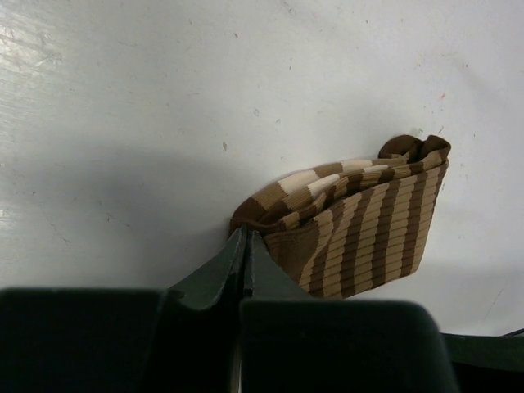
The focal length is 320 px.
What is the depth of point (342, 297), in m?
0.20
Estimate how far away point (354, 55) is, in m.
0.19
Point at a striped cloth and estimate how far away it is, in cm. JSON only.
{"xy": [345, 224], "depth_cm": 18.3}
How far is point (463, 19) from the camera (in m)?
0.25
